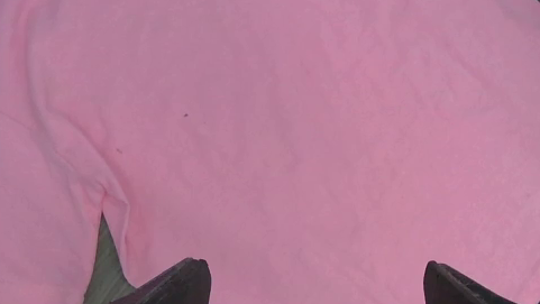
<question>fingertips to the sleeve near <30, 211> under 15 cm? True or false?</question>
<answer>False.</answer>
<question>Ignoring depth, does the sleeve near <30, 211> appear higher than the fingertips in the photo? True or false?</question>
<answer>True.</answer>
